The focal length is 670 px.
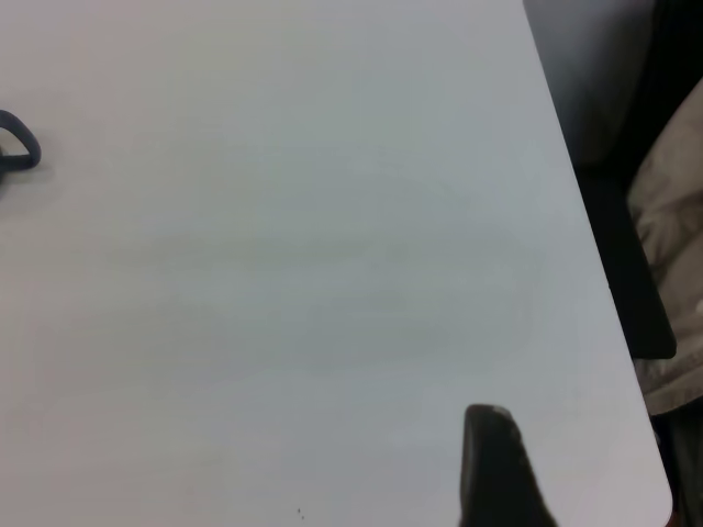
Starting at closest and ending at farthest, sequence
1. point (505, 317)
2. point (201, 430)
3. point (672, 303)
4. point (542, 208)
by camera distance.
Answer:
point (201, 430) < point (505, 317) < point (542, 208) < point (672, 303)

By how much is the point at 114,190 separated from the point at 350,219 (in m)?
0.201

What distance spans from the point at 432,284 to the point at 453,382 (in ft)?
0.270

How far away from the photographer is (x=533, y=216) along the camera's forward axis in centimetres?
57.0

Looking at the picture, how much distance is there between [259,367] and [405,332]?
0.373 feet

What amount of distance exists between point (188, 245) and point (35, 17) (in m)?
0.318

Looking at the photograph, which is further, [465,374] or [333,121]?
[333,121]

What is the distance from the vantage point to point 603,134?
1014 millimetres

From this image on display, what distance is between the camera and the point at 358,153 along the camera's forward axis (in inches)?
23.55

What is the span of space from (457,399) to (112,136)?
14.73 inches

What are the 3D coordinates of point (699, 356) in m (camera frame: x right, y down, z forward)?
(0.376, 0.093, 0.718)

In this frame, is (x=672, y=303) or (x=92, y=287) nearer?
(x=92, y=287)

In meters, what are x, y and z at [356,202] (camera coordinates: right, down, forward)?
(0.009, -0.057, 0.571)

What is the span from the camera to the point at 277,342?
1.656 ft

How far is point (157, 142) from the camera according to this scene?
59.6 centimetres

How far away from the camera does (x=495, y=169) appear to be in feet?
1.948

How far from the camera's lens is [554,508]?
0.452m

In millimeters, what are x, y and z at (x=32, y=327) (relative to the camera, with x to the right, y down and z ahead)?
(-234, 44, 503)

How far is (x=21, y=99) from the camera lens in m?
0.614

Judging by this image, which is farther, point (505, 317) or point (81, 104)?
point (81, 104)

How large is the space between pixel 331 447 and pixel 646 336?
0.396m

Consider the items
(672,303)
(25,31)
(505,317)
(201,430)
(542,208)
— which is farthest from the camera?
(672,303)

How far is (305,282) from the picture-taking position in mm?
531
